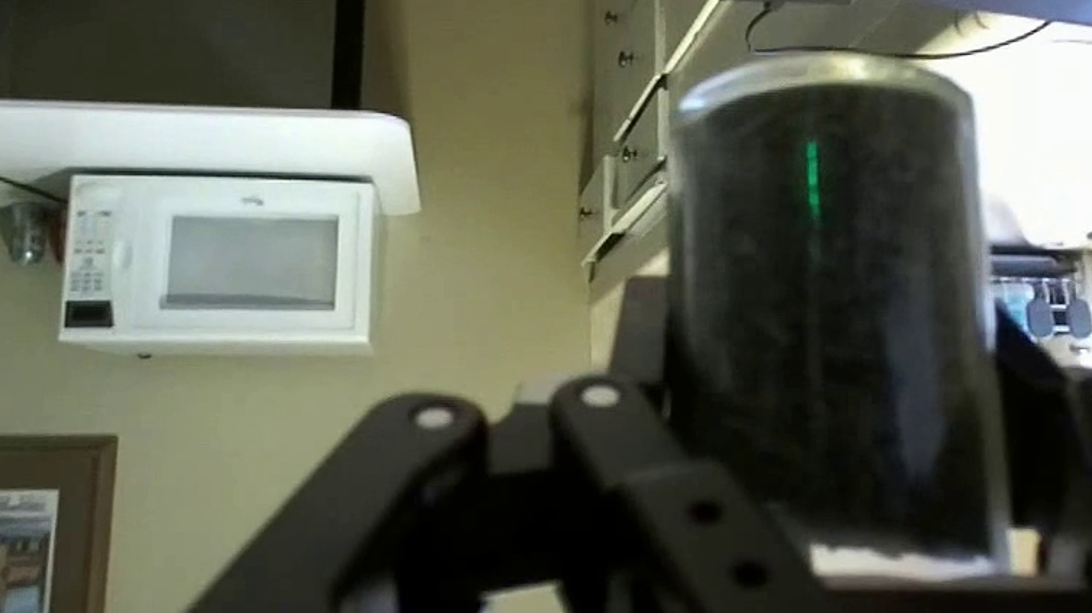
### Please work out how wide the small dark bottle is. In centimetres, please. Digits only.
4.2

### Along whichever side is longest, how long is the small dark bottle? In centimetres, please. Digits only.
6.1

